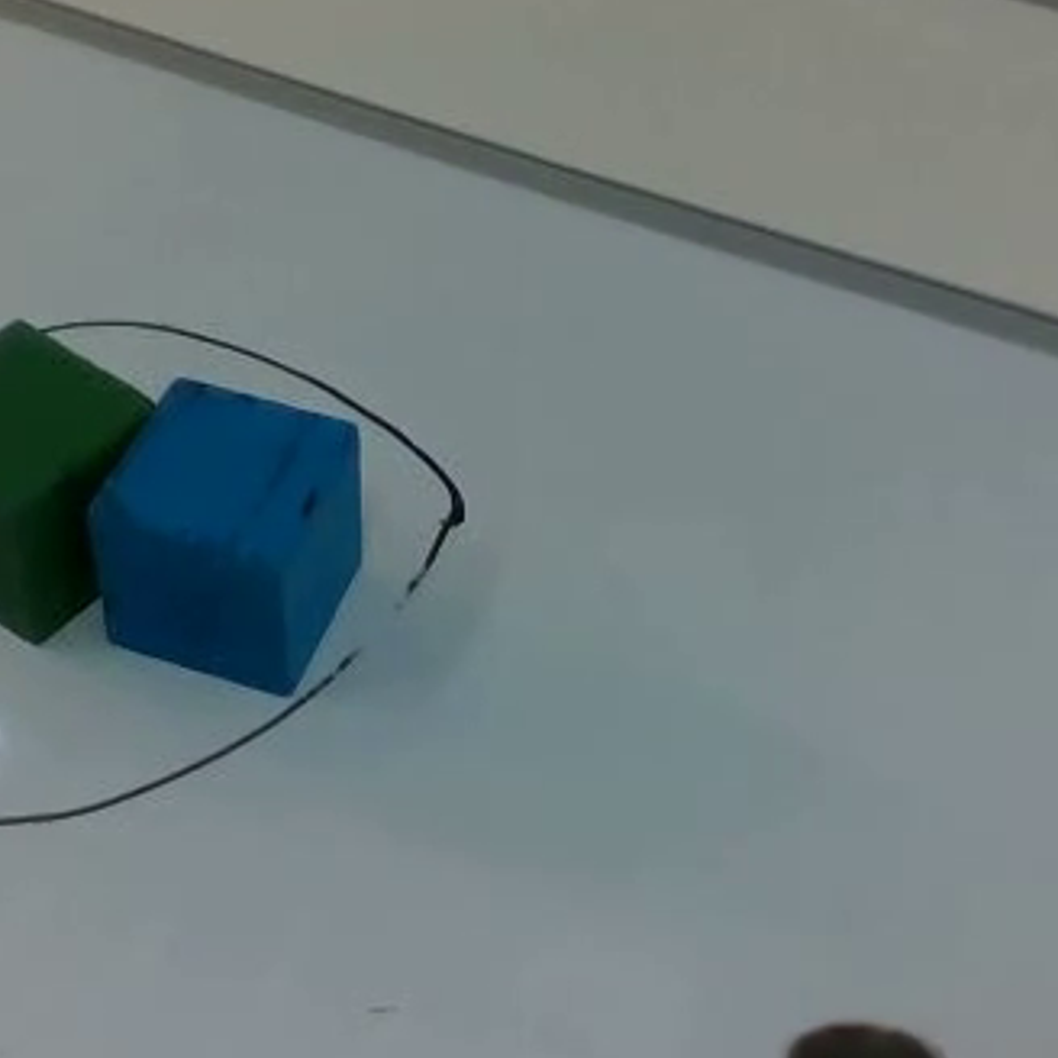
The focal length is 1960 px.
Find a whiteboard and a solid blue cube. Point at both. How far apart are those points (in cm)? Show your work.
Whiteboard: at (843, 640), depth ≈ 48.7 cm
Solid blue cube: at (227, 517), depth ≈ 44.3 cm
Difference across the image ≈ 15.2 cm
Depth difference = 48.7 − 44.3 = 4.4 cm
Distance = √(difference across the image² + depth difference²) = √(15.2² + 4.4²) = 15.8 cm
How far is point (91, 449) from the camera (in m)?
0.46
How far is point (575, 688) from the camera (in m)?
0.48
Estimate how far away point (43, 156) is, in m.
0.62
